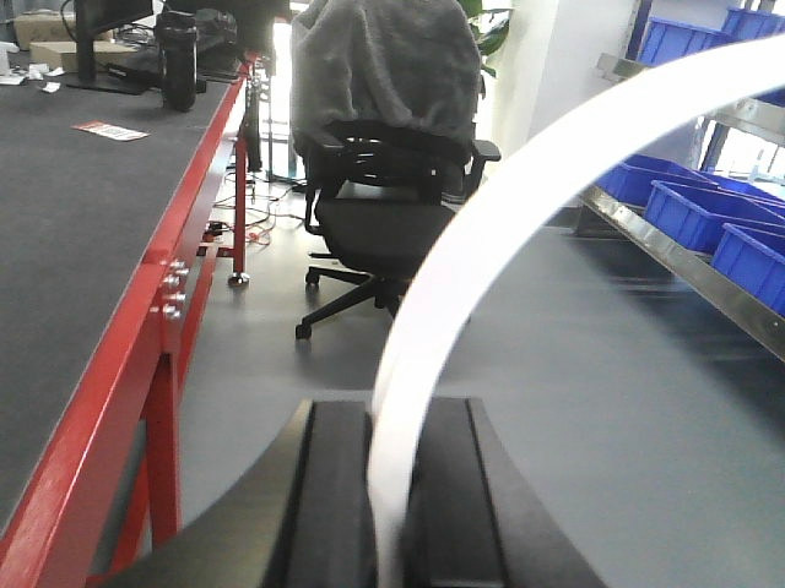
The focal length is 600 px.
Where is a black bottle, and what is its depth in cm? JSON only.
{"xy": [173, 82], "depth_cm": 134.6}
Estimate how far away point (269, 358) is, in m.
2.258
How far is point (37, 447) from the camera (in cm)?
47.2
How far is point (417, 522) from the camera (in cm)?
8.1
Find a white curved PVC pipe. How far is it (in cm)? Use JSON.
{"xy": [622, 119], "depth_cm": 8.5}
